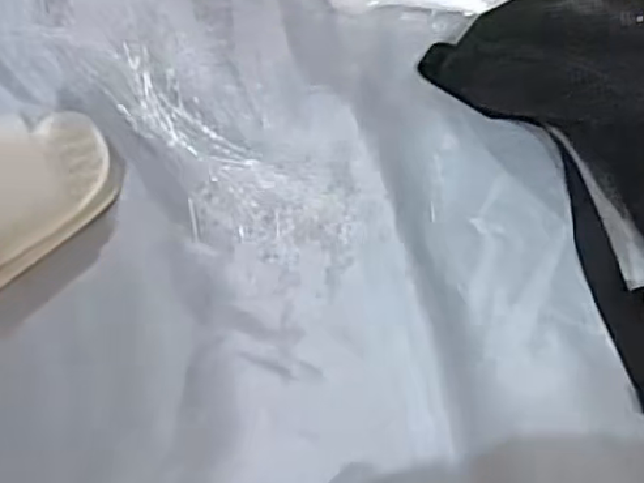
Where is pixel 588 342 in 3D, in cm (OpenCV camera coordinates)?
(16.4, 6.2, 48.1)

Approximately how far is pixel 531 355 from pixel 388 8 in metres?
0.327

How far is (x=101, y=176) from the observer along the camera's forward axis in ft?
1.937

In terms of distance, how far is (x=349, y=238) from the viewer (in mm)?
551

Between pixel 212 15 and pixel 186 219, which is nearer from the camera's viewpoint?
pixel 186 219

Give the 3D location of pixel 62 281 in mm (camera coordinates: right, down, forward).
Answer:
(-175, 28, 563)

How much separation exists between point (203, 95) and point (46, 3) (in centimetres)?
18.7

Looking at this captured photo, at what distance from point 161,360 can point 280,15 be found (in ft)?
1.085

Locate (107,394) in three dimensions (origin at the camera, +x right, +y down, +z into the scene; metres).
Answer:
(-0.130, 0.094, 0.501)

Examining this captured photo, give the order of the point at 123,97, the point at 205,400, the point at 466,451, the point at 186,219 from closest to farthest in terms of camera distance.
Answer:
1. the point at 466,451
2. the point at 205,400
3. the point at 186,219
4. the point at 123,97

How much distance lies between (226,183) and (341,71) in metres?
0.139

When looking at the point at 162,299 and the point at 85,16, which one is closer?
the point at 162,299

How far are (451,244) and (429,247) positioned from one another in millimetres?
15

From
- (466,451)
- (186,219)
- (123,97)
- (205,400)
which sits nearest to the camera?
(466,451)

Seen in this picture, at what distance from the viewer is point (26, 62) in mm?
689

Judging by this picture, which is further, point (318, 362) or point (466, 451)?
point (318, 362)

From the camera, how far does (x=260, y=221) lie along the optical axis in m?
0.564

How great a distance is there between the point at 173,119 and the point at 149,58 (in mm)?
78

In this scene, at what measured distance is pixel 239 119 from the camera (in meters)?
0.633

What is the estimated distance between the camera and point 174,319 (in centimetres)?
52.7

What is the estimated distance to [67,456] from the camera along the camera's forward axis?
0.490 metres

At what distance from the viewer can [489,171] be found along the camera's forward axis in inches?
22.42

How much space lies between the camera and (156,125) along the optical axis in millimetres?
628
